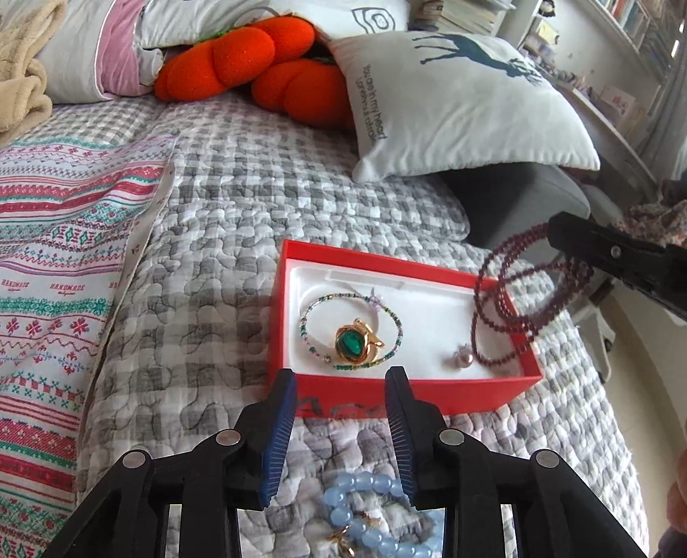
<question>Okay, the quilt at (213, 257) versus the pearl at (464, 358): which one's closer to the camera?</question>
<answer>Closer: the pearl</answer>
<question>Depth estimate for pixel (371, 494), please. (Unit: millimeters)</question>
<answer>Looks like 154 mm.</answer>
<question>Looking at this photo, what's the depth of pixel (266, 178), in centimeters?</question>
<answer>Roughly 37.2 cm.</answer>
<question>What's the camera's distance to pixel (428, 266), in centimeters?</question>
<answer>Close to 22.5 cm.</answer>
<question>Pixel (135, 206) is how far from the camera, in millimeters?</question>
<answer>Roughly 289 mm from the viewpoint.</answer>
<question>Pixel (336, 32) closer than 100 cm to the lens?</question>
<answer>yes</answer>
